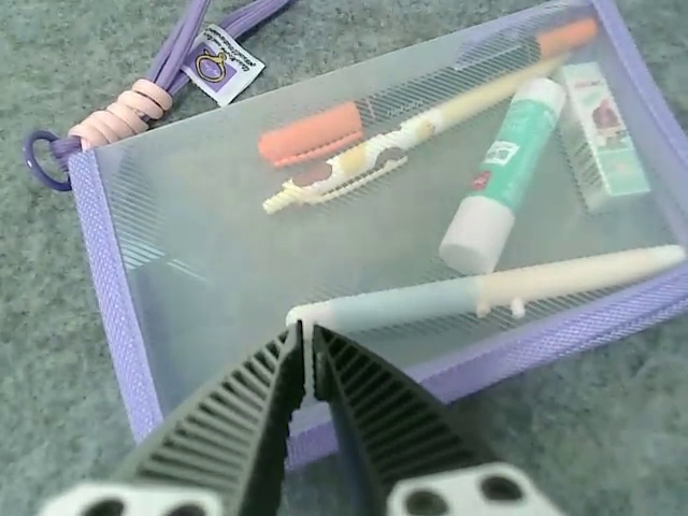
distance from the long pale pen at x=484, y=296 to the orange marker at x=313, y=131? Round it. Answer: 4 in
need distance the point at x=62, y=156 to the patterned pen at x=409, y=133
Round it. Answer: 5 in
I'm wondering how far the small tag at x=223, y=73 is from the point at x=660, y=34. Round it. Answer: 8 in
